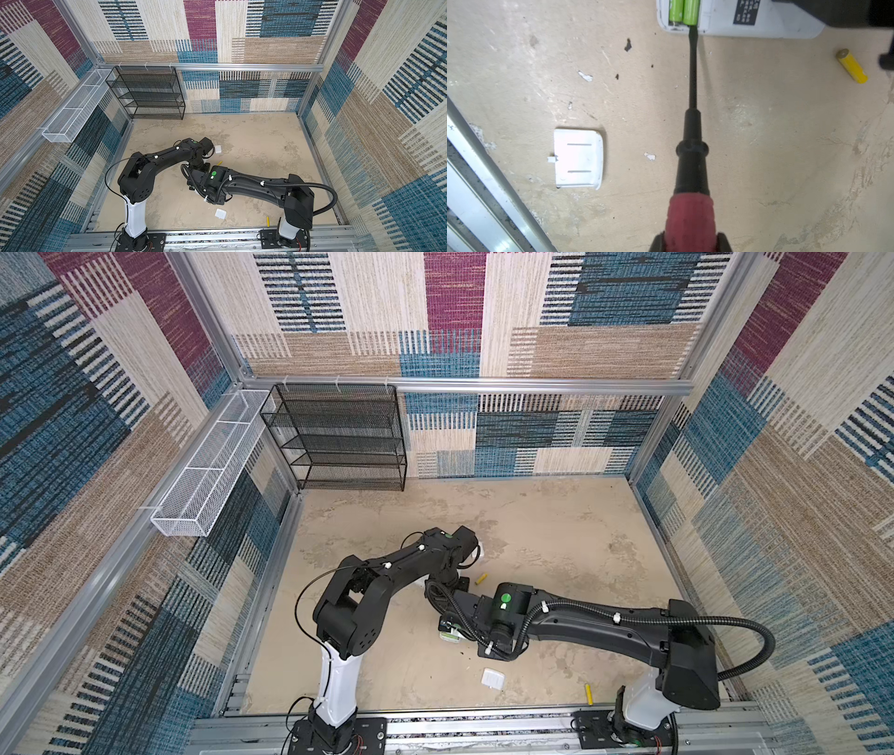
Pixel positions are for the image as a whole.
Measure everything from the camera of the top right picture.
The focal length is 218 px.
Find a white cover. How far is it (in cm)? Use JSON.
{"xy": [578, 158], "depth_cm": 17.5}
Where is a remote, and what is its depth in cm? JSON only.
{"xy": [792, 21], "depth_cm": 16.3}
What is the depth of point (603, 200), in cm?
20.0
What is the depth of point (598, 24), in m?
0.144
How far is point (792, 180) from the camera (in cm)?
26.1
